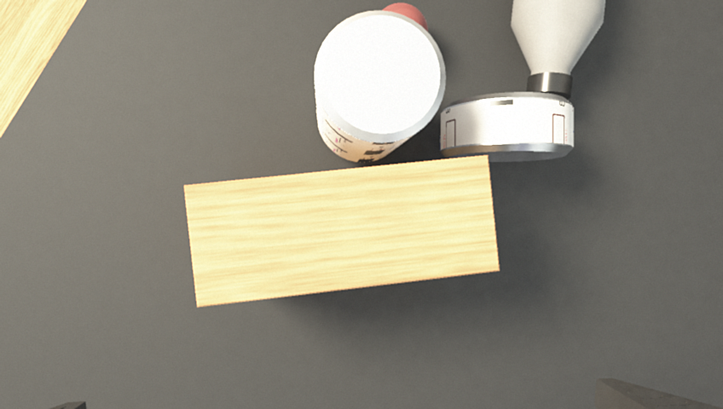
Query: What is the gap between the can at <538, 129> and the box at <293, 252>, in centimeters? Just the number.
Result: 0.5
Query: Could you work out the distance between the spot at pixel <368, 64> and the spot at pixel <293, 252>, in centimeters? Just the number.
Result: 10.2
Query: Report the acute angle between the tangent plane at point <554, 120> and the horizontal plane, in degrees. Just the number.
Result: 21
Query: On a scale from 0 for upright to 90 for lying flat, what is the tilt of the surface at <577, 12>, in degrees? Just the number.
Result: 63
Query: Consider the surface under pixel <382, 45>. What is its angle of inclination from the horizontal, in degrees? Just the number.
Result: 0
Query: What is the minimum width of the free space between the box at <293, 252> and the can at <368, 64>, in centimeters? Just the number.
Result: 1.1
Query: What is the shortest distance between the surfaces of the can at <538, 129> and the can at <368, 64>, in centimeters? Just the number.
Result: 1.8
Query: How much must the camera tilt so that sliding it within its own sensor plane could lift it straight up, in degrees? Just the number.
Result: 85
